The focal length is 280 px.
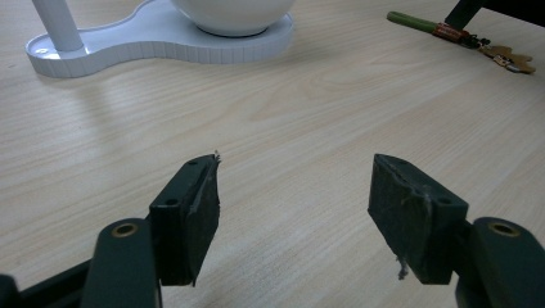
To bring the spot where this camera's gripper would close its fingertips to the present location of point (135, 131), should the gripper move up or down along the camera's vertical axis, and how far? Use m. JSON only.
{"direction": "up", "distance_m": 0.022}

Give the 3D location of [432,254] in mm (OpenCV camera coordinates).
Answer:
(39, 25, 67)

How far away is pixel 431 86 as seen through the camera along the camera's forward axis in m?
0.261

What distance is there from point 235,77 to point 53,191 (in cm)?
15.2

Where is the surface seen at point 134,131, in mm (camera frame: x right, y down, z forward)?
(-89, -15, 178)

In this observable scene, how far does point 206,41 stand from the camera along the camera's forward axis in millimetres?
249

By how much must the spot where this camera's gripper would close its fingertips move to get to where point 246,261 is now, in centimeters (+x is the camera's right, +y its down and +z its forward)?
(-2.1, 4.1, 1.1)

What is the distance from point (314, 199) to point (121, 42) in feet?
0.678

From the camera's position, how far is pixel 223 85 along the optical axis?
22.7 centimetres

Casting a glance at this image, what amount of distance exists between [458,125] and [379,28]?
0.653 ft

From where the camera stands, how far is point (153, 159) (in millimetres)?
163

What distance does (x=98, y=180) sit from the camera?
0.487ft

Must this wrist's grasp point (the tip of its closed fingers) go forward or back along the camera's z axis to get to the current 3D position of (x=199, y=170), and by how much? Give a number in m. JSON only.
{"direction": "back", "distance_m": 0.027}

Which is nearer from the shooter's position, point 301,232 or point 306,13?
point 301,232

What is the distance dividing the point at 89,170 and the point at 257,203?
9.5cm

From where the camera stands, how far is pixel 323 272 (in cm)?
12.5

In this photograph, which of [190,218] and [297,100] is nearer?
[190,218]

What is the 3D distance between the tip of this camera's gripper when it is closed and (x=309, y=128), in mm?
89

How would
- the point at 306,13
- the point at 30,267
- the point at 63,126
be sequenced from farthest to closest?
the point at 306,13 → the point at 63,126 → the point at 30,267

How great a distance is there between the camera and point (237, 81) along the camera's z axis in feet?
0.766

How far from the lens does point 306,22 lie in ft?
1.147

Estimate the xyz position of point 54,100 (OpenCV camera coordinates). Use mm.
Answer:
(-151, -37, 192)

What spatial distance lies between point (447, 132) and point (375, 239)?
0.124 meters

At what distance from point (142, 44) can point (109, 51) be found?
27 millimetres

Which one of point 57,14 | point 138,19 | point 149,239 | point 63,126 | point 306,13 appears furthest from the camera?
point 306,13

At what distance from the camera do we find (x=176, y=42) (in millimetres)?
243

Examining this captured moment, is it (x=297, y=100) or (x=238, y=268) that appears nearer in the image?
(x=238, y=268)
